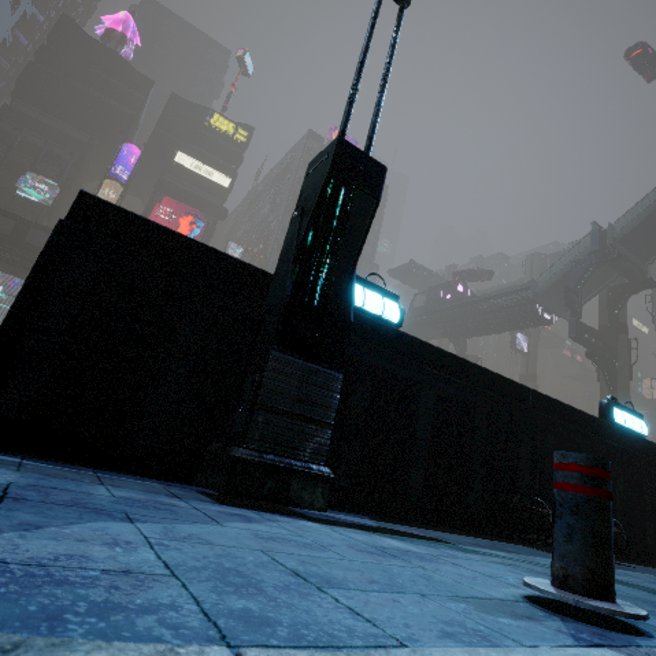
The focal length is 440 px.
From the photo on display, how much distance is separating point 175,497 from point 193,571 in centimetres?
159

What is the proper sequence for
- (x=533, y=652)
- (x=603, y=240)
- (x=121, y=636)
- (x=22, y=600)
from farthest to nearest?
(x=603, y=240) → (x=533, y=652) → (x=22, y=600) → (x=121, y=636)

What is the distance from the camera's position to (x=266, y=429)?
10.2 ft

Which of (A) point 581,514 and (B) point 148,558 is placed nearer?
(B) point 148,558

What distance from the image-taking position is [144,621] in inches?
34.3

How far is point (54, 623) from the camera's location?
2.59ft

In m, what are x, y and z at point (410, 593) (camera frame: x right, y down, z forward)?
(0.28, 0.87, 1.53)

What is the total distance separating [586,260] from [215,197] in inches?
1891

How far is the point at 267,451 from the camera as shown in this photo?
3101 millimetres

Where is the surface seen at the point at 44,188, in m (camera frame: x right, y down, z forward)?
(-30.54, -15.49, 48.50)

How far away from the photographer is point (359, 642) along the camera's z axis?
98 centimetres

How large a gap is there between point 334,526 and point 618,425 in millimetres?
6631

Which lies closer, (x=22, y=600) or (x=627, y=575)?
(x=22, y=600)

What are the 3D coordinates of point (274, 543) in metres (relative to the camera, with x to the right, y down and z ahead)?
(-0.21, 0.88, 1.94)

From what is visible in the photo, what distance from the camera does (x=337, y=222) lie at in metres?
4.06

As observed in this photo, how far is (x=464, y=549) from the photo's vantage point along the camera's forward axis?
3.29m

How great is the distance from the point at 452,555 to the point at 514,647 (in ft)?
5.78

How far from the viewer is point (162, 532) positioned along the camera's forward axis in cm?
168

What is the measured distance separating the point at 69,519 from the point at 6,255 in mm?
46415

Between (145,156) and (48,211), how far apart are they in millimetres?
15046

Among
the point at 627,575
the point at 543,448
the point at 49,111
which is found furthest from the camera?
the point at 49,111

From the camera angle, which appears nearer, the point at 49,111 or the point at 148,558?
the point at 148,558

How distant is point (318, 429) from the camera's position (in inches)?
131
